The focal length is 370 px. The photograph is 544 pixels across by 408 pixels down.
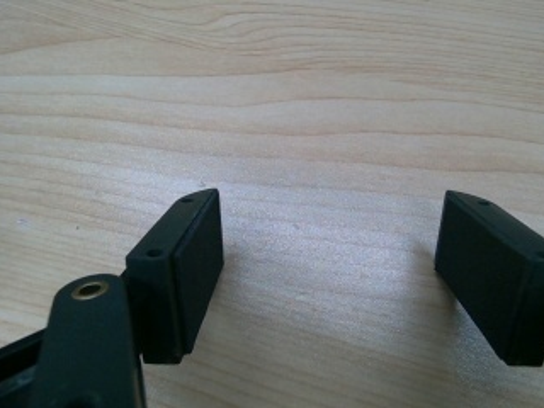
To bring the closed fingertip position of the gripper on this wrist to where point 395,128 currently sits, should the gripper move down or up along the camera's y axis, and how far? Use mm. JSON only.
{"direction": "up", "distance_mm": 33}

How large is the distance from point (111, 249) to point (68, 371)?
0.068 metres

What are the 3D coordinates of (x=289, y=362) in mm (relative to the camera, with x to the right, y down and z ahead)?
(5, 40, 93)

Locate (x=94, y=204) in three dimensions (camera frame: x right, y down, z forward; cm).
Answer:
(-5.5, 0.0, 12.0)

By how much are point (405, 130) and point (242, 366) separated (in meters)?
0.093

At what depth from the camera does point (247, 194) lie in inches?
4.66

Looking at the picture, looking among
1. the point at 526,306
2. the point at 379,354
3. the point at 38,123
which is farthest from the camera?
the point at 38,123

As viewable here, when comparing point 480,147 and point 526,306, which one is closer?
point 526,306

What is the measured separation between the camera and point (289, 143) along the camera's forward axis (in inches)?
5.02

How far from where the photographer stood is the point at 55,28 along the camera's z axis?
164 mm

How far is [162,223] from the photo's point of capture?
0.077 m

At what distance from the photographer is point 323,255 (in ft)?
0.350

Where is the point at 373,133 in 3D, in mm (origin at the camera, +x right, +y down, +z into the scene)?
(36, -25, 128)

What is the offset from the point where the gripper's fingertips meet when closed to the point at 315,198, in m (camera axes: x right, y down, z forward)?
(-0.004, -0.008, 0.005)

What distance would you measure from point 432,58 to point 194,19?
10.2cm

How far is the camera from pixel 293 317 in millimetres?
99

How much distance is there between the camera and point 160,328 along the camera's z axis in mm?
68

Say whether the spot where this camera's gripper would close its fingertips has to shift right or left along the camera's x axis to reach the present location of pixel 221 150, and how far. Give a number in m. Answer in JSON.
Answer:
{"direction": "left", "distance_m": 0.034}

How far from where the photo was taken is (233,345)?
0.315 feet

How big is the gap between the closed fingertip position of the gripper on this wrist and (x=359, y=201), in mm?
13

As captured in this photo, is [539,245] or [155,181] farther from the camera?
[155,181]

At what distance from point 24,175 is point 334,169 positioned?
0.102 m

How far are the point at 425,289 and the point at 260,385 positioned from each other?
5.1 cm

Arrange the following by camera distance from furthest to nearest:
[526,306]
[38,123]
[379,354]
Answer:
[38,123], [379,354], [526,306]

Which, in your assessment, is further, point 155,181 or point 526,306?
point 155,181

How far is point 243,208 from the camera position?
116mm

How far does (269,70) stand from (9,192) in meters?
0.099
